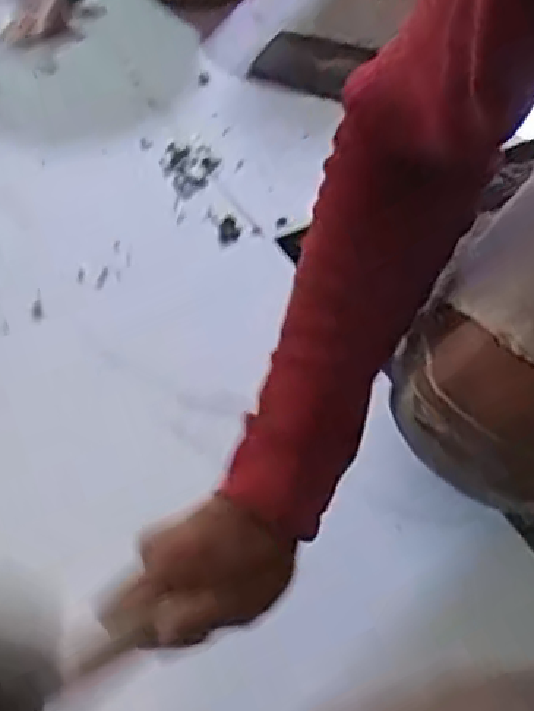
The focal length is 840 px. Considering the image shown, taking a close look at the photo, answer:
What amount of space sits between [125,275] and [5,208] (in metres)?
0.161

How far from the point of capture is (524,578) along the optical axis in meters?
0.599

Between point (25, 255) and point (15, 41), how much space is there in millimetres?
363

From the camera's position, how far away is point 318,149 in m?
0.894

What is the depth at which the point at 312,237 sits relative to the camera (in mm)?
486

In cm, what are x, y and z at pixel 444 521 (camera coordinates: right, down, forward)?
(12.6, 11.9, 61.3)

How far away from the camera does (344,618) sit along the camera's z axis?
59.2 cm

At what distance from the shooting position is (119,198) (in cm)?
82.8

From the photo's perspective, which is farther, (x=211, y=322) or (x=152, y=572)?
(x=211, y=322)

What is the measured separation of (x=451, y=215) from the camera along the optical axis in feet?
1.485

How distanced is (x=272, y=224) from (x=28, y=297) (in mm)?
243

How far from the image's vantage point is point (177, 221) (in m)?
0.810

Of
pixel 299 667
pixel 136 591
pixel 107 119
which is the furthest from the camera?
pixel 107 119

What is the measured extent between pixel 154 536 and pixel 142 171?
51.4 cm

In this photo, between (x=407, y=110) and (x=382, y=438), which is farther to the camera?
(x=382, y=438)

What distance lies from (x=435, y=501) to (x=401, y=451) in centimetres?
4.3

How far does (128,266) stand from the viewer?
762mm

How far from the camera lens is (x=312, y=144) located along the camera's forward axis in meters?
0.899

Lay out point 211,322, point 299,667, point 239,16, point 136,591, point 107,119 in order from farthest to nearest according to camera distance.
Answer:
point 239,16, point 107,119, point 211,322, point 299,667, point 136,591

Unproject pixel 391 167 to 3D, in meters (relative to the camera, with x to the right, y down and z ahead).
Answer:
(0.061, -0.093, 0.427)

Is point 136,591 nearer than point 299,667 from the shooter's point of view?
Yes

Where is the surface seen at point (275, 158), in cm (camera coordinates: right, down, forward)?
(0.8, -20.4, 88.6)

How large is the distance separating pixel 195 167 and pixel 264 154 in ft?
0.247
